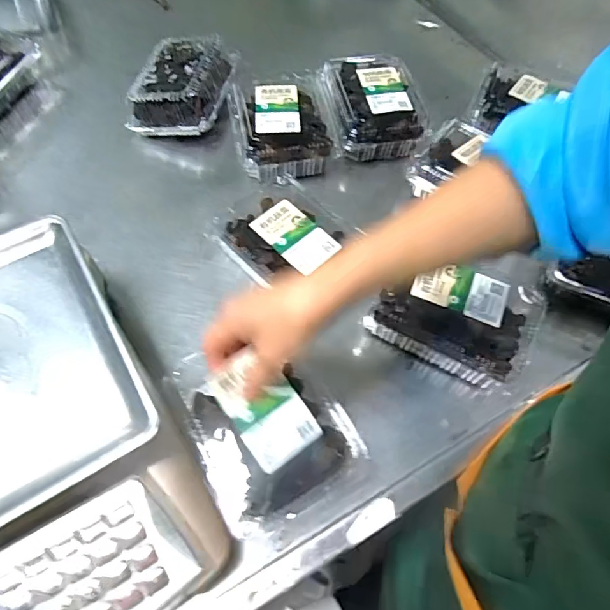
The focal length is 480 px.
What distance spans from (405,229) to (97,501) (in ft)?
0.998

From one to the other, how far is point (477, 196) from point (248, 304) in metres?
0.176

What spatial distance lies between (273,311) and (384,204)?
0.346 meters

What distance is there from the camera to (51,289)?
426 mm

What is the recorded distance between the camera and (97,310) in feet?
1.340

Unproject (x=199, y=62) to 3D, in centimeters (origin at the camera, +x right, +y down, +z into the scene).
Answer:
(-14.7, -33.8, 64.6)

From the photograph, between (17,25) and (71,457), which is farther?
(17,25)

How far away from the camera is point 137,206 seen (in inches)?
24.47

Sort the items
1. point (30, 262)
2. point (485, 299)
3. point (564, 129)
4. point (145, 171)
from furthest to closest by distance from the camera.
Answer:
point (145, 171) > point (485, 299) > point (30, 262) > point (564, 129)

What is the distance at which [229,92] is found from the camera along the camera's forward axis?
0.666 metres

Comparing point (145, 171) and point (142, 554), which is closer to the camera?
point (142, 554)

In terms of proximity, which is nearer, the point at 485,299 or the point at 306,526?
the point at 306,526

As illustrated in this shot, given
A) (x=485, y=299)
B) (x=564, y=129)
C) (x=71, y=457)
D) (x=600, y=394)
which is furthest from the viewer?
(x=485, y=299)

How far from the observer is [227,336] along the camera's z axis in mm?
366

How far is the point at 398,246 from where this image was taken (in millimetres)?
331

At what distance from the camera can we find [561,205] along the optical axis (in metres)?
0.299

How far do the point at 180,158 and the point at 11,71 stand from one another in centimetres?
31.3

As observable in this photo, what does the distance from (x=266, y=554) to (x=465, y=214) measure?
33.6cm

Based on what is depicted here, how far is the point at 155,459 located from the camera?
38.5cm

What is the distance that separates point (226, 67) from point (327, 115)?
0.181 meters

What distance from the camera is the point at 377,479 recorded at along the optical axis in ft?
1.516

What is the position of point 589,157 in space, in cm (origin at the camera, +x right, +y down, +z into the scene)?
(16.4, -8.6, 28.0)

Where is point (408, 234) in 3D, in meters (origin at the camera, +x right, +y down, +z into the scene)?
(0.070, -0.049, 0.329)
